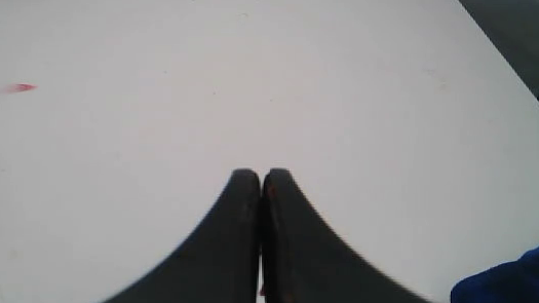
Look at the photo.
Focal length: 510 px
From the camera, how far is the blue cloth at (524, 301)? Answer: I'd estimate 0.291 metres.
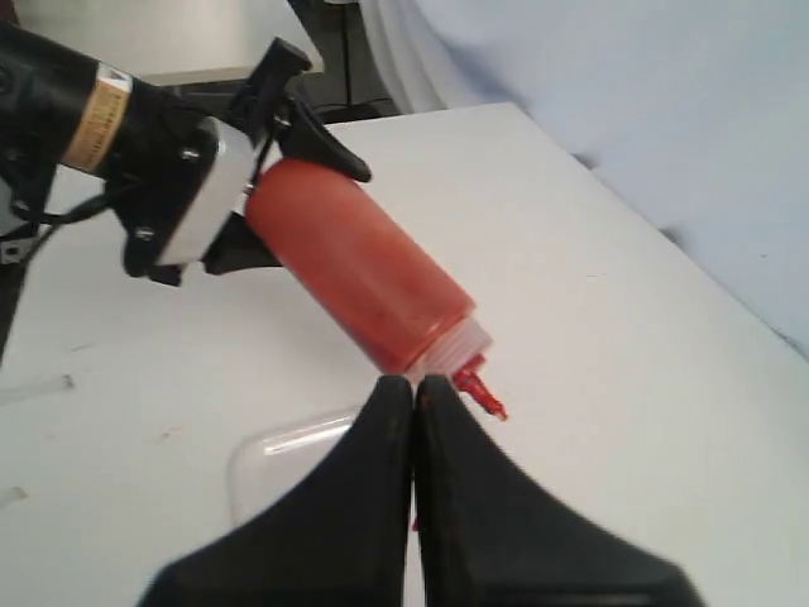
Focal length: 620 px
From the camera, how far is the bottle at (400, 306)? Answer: I'd estimate 0.304 metres.
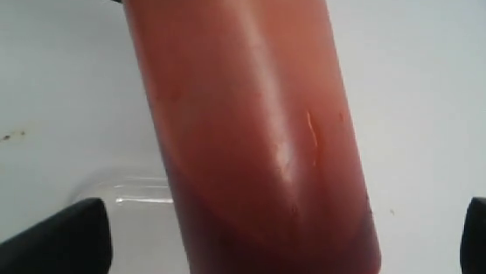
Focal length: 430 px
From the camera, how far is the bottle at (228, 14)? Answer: I'd estimate 0.126 metres.
